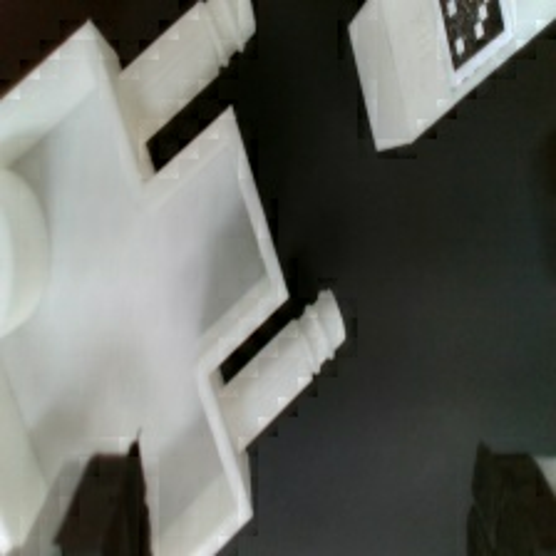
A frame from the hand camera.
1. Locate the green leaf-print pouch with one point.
not found
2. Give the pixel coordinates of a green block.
green block not visible
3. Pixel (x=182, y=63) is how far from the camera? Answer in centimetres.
12.9
